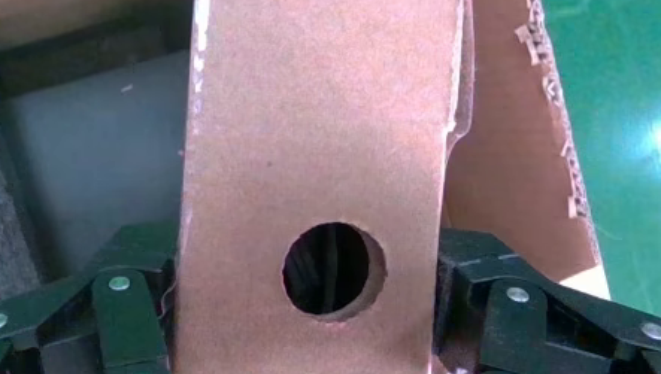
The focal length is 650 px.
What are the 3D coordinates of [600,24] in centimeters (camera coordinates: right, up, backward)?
(23.6, 14.3, -60.2)

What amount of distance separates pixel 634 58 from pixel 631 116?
5.2 centimetres

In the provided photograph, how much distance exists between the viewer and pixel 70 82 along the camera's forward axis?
476 mm

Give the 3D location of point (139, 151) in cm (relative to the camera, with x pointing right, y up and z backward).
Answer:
(-14.9, 2.8, -49.4)

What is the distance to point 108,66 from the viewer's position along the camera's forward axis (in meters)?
0.485

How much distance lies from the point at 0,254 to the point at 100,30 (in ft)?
0.596

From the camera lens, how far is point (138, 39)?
0.491 meters

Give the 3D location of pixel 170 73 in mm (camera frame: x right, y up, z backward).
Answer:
(-125, 88, -497)

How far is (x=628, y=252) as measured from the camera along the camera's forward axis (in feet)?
2.088

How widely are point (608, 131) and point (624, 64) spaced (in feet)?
0.201

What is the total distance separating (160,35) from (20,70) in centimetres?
10.9

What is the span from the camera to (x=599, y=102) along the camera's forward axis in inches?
23.99

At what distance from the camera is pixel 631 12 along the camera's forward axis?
61.0 centimetres

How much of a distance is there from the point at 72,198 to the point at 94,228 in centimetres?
2.9

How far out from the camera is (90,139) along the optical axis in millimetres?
483

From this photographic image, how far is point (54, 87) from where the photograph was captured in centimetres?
47.3

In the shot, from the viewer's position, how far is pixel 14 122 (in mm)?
465
